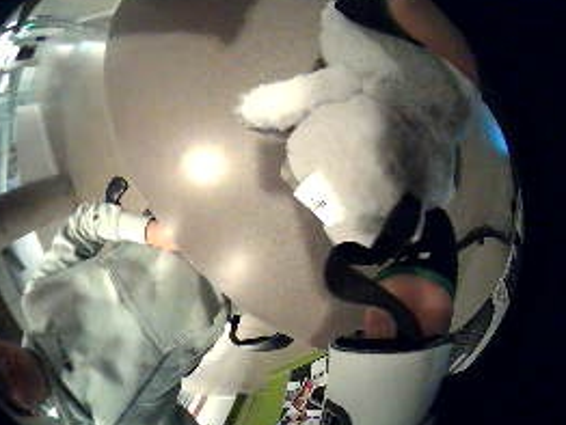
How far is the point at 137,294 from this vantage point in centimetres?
23.3

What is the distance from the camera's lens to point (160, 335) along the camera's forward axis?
234 millimetres

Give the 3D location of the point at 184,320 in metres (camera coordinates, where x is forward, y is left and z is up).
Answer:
(0.300, 0.214, -0.259)

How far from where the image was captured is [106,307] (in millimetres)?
172

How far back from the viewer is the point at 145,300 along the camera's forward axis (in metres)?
0.241

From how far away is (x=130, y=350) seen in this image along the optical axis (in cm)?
16.3

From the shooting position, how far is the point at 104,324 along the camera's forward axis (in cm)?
15.0

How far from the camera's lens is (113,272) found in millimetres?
218

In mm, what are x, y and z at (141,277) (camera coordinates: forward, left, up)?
(264, 300, -147)

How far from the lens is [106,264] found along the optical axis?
22.1 centimetres

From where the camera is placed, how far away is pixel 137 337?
187 mm

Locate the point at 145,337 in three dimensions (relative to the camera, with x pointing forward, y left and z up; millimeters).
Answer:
(202, 251, -256)
